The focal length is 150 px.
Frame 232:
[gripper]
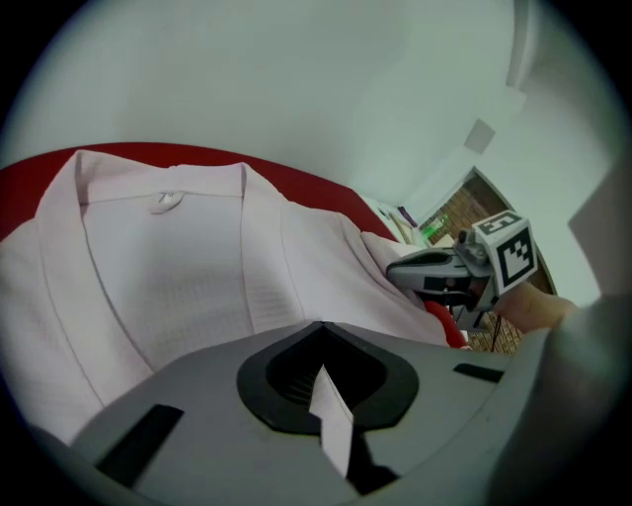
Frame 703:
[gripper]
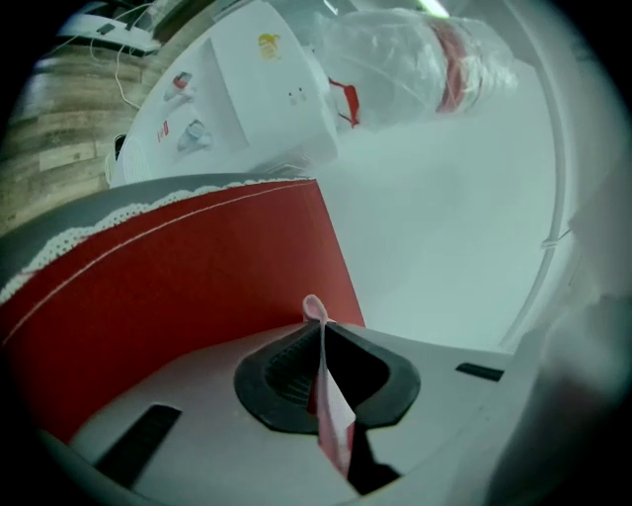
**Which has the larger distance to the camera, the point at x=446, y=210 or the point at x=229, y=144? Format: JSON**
{"estimate": "point at x=446, y=210"}

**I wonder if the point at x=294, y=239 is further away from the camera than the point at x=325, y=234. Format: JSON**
{"estimate": false}

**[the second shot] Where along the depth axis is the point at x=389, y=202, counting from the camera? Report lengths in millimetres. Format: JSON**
{"estimate_mm": 439}

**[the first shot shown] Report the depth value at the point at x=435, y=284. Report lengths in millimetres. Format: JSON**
{"estimate_mm": 153}

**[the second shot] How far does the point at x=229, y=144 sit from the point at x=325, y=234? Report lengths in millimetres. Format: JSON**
{"estimate_mm": 257}

